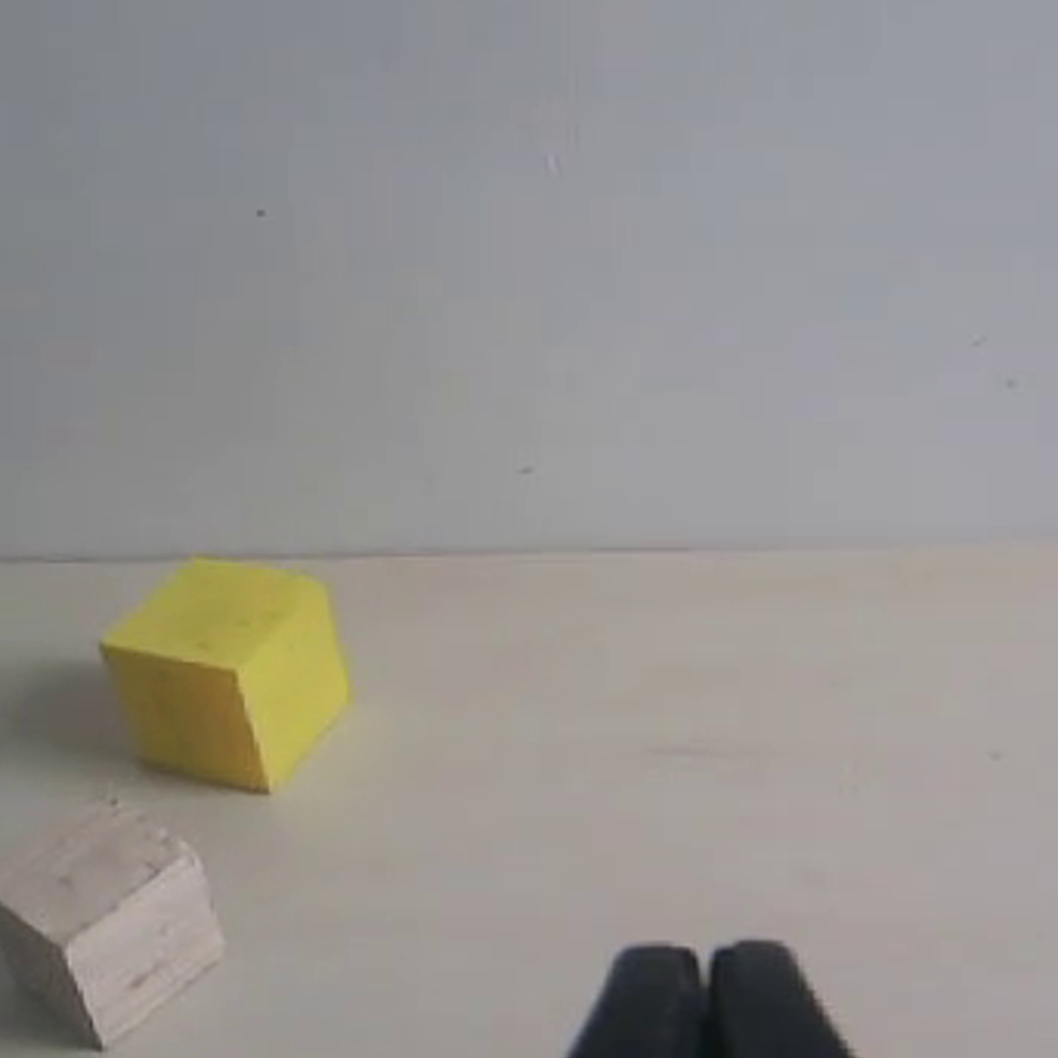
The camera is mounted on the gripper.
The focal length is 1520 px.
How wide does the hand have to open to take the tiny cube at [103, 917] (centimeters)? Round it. I'd put it at 7 centimeters.
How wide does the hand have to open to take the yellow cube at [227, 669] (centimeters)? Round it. I'd put it at 9 centimeters.
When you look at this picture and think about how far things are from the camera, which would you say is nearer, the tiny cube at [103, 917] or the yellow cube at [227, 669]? The tiny cube is closer.
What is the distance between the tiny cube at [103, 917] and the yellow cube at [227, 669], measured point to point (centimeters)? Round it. It comes to 11 centimeters.
